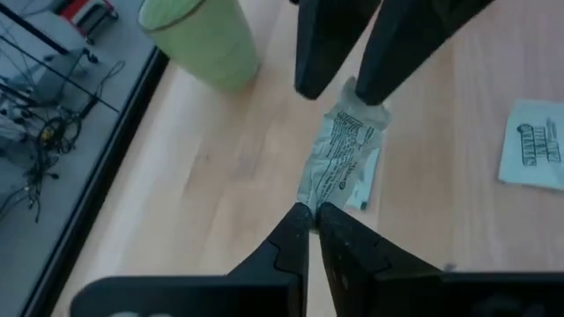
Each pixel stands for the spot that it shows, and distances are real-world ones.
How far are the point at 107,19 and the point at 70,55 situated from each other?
1.855 ft

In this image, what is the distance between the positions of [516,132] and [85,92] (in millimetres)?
2866

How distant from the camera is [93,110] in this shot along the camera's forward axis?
2.202 metres

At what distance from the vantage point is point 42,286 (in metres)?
0.280

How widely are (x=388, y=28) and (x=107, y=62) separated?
9.732 ft

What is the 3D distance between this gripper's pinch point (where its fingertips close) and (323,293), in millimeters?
112

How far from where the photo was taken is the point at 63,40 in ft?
9.448

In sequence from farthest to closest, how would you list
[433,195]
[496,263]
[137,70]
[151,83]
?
[137,70] > [151,83] > [433,195] > [496,263]

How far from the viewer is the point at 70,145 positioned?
2.108 meters

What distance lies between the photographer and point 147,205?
294 mm

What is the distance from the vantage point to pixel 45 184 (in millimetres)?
2011

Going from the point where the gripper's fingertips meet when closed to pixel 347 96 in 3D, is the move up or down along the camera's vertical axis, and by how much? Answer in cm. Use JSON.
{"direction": "up", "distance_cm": 4.5}

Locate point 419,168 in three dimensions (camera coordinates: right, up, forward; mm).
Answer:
(98, -5, 206)

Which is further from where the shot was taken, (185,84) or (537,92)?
(185,84)

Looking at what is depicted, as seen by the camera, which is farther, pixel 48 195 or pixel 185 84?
pixel 48 195

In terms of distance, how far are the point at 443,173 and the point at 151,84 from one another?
14.08 inches

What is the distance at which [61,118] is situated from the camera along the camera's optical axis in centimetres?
226.7

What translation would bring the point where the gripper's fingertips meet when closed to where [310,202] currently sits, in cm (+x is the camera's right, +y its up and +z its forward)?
(0.0, 0.3, -0.1)

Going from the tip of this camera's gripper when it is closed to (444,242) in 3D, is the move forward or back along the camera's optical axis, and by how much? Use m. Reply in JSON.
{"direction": "forward", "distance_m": 0.071}

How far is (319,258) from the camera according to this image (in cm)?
20.5

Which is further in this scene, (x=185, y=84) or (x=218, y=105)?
(x=185, y=84)

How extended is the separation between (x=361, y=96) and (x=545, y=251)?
0.516ft

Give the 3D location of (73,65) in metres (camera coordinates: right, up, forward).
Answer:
(-1.842, 0.841, 2.467)

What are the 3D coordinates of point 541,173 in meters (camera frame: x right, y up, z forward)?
(0.160, -0.007, 0.175)

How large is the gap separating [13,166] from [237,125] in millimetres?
2864

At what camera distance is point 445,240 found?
0.592 ft

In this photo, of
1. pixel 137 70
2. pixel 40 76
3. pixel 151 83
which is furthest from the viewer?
pixel 40 76
